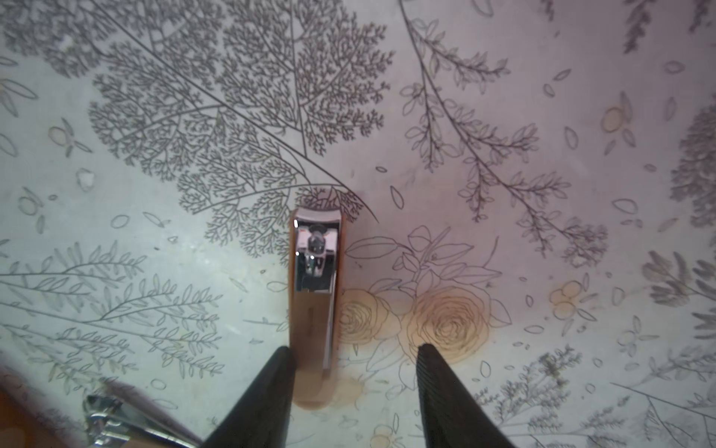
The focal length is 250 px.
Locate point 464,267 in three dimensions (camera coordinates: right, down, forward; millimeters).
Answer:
(45, 18, 102)

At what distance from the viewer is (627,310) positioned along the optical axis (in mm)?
112

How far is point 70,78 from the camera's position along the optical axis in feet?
0.25

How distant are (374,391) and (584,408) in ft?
0.36

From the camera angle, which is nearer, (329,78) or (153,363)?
(329,78)

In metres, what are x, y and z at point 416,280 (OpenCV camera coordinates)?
(0.026, 0.023, 0.103)

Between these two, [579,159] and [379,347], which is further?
[379,347]

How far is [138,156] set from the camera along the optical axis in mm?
85

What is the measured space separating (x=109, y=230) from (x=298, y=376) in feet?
0.29

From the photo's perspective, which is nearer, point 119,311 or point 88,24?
point 88,24

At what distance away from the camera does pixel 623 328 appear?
0.377 ft

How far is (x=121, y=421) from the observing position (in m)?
0.11

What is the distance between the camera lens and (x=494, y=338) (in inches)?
4.48

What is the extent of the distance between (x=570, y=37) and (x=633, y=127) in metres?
0.04

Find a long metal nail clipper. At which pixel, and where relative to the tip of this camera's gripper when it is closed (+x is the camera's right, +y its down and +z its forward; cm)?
(313, 290), offset (-1.4, -2.9, -1.0)

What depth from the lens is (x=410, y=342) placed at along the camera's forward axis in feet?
0.37

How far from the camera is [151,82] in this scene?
3.10 inches
